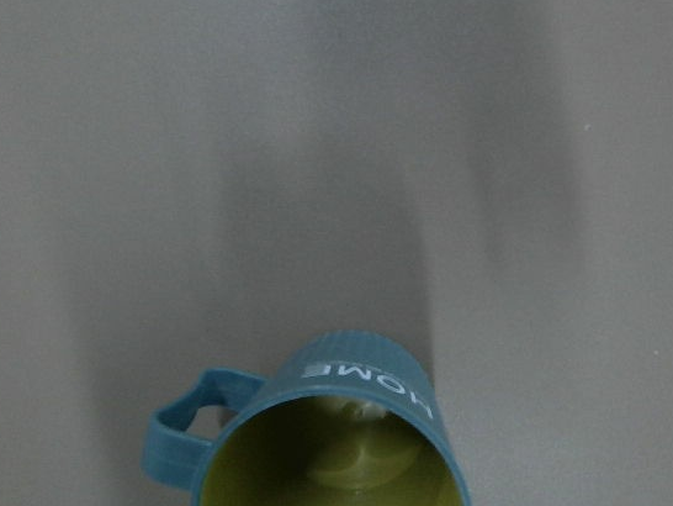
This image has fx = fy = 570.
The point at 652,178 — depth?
0.242 m
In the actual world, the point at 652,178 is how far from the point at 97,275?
0.251 m
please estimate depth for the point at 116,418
0.271 m
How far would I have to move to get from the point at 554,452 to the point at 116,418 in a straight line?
0.202 m
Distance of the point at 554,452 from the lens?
0.254 m
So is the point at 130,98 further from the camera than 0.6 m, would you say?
nope
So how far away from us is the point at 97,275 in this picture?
0.267 m
